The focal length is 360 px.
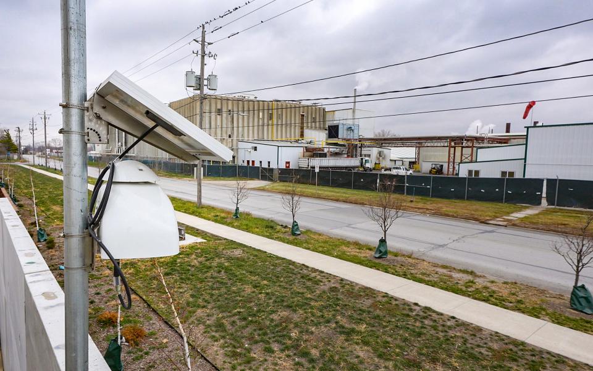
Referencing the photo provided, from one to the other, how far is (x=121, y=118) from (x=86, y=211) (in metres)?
0.62

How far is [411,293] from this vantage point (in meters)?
7.72

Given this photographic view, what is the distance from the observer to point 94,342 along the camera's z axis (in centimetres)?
526

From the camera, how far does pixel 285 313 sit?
6.46 meters

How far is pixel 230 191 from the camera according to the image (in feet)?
94.0

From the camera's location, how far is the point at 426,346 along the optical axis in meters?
5.45

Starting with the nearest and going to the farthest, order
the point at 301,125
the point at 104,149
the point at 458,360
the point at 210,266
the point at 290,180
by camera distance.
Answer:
1. the point at 104,149
2. the point at 458,360
3. the point at 210,266
4. the point at 290,180
5. the point at 301,125

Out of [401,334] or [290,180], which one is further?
[290,180]

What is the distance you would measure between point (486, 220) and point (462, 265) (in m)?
9.00

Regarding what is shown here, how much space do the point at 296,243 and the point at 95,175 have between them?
3555cm

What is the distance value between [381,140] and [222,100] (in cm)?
2533

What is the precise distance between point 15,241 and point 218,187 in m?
25.6

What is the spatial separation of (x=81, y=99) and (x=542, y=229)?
18995mm

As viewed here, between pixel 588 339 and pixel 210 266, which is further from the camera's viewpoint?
pixel 210 266

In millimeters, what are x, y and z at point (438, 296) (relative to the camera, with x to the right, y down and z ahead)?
(3010, 2344, 7582)

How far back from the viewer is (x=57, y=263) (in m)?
8.91

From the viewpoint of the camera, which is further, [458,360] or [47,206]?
[47,206]

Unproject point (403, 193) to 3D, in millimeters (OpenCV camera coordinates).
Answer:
(8218, 592, 27500)

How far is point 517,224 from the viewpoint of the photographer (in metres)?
17.2

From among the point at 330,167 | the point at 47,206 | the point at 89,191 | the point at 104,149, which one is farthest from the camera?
the point at 330,167

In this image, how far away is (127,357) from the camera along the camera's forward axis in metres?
4.95

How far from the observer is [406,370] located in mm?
4781

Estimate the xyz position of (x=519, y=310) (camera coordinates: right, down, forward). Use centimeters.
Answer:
(442, 247, 711)
